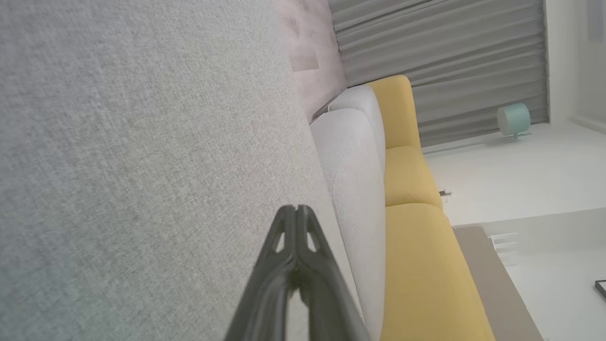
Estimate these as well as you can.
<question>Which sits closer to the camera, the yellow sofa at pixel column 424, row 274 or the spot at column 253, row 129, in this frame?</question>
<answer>spot at column 253, row 129</answer>
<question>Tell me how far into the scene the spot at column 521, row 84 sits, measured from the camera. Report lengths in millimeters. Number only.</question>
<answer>3143</answer>
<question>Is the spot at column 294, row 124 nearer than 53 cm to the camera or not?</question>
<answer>Yes.</answer>
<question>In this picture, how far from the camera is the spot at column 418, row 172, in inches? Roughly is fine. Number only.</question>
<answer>82</answer>
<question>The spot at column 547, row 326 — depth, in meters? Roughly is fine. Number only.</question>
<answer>1.36</answer>
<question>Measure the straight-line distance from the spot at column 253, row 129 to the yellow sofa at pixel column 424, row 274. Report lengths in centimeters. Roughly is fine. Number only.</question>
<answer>111</answer>
